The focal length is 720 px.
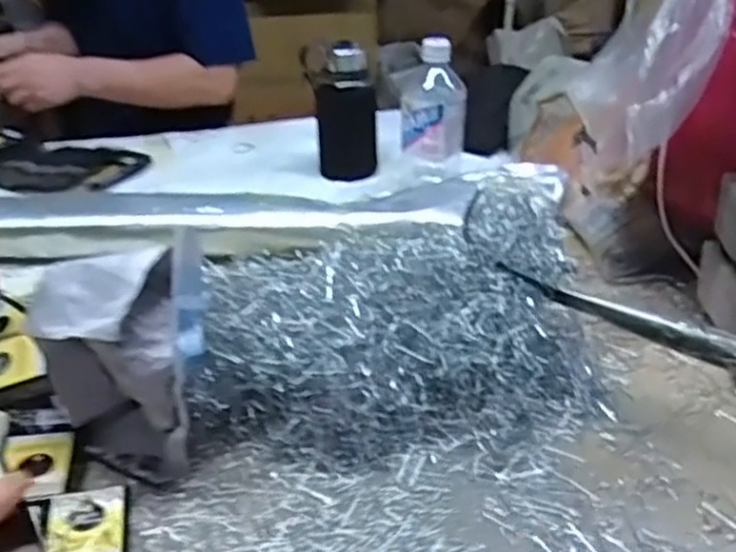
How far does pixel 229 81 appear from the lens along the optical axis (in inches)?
46.35

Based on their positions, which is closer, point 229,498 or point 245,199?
point 229,498

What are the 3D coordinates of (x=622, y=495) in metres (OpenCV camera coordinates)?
(0.175, 0.151, 0.505)

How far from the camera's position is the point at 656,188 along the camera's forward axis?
26.59 inches

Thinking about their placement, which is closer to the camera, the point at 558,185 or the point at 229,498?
the point at 229,498

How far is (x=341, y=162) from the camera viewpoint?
0.97 metres

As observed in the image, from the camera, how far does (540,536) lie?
47.4cm

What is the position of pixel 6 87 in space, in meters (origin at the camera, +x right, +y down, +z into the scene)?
(-0.548, -0.286, 1.075)

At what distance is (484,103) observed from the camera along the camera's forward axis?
120.7cm

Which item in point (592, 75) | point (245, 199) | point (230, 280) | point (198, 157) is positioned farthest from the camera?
point (198, 157)

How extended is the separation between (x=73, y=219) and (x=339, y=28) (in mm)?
1778

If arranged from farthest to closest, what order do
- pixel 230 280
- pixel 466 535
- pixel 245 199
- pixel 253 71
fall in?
pixel 253 71 → pixel 245 199 → pixel 230 280 → pixel 466 535

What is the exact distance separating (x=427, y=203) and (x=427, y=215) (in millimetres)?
46

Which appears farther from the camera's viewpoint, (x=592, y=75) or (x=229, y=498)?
(x=592, y=75)

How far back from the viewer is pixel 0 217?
77.7cm

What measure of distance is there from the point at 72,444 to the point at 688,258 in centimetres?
55.4

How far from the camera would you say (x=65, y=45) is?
1.29 meters

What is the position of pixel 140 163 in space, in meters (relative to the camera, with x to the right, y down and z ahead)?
(-0.330, -0.163, 1.035)

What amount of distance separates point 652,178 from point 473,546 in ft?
1.29

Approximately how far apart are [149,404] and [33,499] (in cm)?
9.6

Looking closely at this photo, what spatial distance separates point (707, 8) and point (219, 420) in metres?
0.50

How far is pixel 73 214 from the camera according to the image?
2.571 ft

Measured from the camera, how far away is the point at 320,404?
52.9 cm
